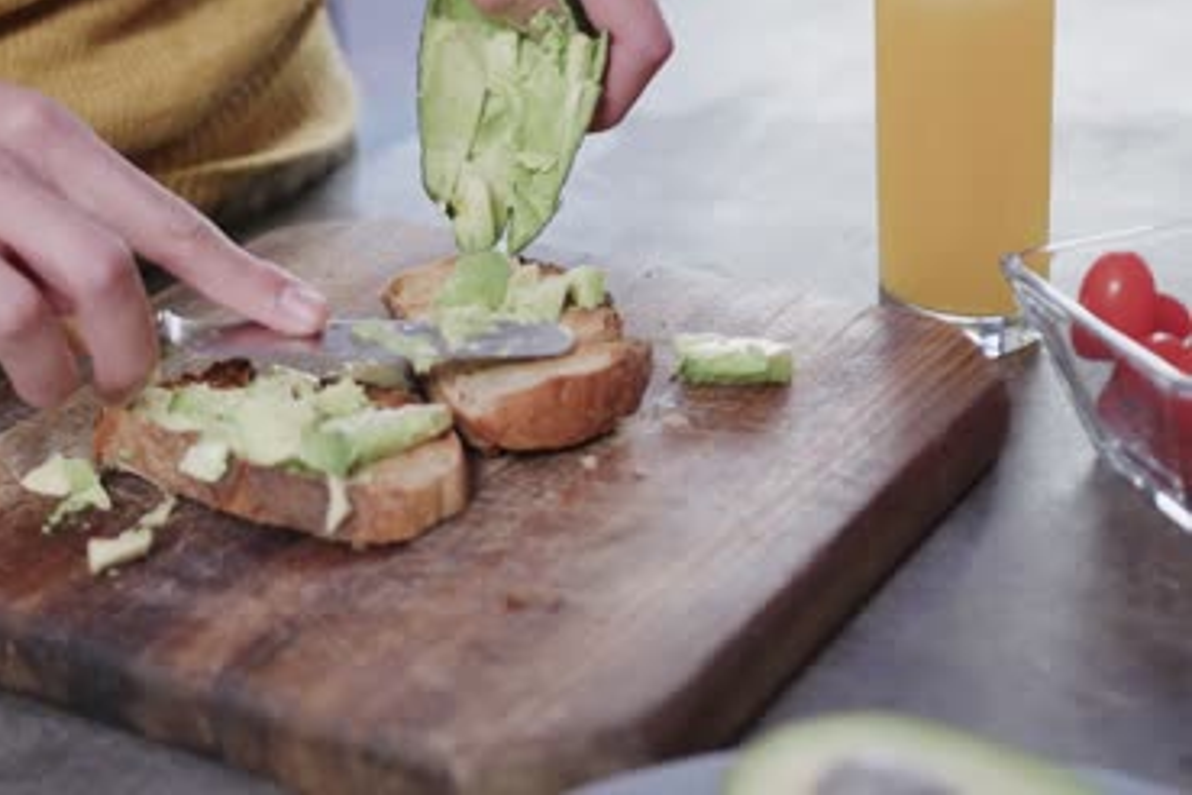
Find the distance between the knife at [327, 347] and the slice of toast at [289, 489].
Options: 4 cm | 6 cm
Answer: 6 cm
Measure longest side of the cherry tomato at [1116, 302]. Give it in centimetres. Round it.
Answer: 3 cm.
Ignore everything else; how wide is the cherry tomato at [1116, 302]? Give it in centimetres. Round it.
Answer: 2 cm.
